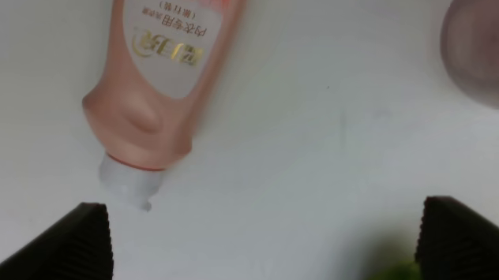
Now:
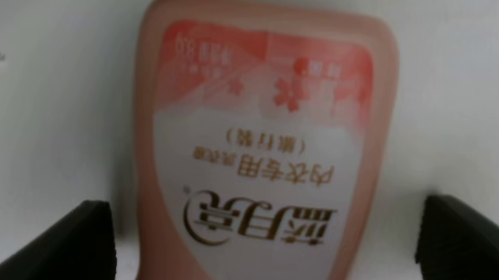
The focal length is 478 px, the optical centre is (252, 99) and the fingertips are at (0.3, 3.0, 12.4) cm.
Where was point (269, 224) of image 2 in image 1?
[172, 50]
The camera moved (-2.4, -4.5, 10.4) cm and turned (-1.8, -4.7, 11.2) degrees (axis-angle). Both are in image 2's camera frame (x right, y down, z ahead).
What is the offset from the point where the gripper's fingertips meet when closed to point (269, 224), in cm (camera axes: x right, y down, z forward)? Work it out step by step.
Match in image 1: (172, 50)
Lens distortion: small
Corrected for the turn = (172, 50) rotated by (1.8, 4.7, -11.2) degrees = (202, 48)
Parallax in y = 48 - 224 = -176 px
Pixels from centre = 48 - 99 = -51 px
Depth = (focal length × move down - pixels from centre × move ahead) / parallax = (478 × (-4.5) - (-51) × 10.4) / (-176) = (-2151 - (-530.4)) / (-176) = -1620.6 / (-176) = 9.2 cm
Right of the camera = (x - centre x) × depth / focal length = (269 - 252) × 9.2 / 478 = 0.3 cm
Down from the camera = (y - centre y) × depth / focal length = (224 - 99) × 9.2 / 478 = 2.4 cm
Offset = (right, down, depth) - fingertips = (0.3, 2.4, 9.2) - (0.3, 3.0, 12.4) = (0.0, -0.6, -3.2) cm
Would the fingertips close on that exact spot? no
